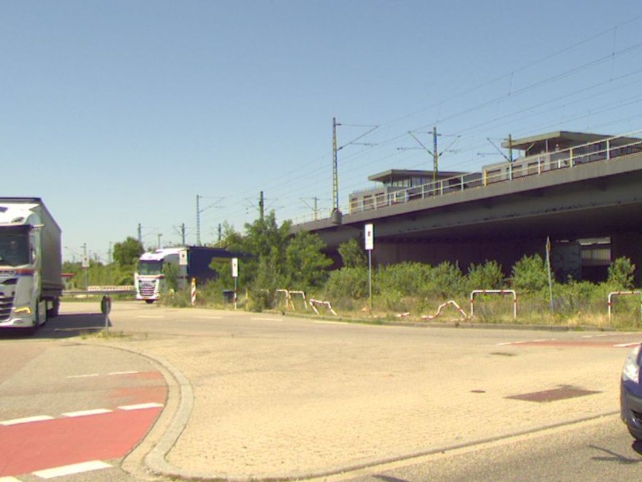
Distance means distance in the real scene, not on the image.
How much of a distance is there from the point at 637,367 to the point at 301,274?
1756 inches

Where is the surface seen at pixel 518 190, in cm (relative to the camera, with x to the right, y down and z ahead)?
(1113, -272, 4338)

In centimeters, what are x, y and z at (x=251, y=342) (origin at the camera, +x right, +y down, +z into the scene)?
(-170, 239, 1892)

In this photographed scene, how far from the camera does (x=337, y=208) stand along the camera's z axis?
6744 cm

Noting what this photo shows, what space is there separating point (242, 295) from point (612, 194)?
20.1m

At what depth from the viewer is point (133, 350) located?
1722 centimetres

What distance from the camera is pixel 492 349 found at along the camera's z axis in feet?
55.9

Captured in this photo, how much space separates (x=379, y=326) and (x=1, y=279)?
11.4m

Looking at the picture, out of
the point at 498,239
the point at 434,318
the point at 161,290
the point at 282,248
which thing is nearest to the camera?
the point at 434,318

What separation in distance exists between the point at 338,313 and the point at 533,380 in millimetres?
19065

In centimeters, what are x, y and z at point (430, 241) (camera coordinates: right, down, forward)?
(1021, 2, 7149)

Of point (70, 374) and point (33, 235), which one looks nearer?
point (70, 374)

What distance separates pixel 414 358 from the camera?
47.8 feet

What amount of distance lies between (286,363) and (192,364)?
1706mm

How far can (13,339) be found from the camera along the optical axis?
21557 millimetres

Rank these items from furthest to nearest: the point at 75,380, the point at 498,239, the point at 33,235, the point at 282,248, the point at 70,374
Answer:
1. the point at 498,239
2. the point at 282,248
3. the point at 33,235
4. the point at 70,374
5. the point at 75,380

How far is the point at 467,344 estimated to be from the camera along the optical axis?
1822cm

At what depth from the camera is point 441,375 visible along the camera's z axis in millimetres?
11707

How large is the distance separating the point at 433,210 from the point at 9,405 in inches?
1916

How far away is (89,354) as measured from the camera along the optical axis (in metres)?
16.2

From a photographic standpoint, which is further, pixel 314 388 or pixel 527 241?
pixel 527 241

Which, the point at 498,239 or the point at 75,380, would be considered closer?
the point at 75,380

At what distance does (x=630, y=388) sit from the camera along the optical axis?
244 inches
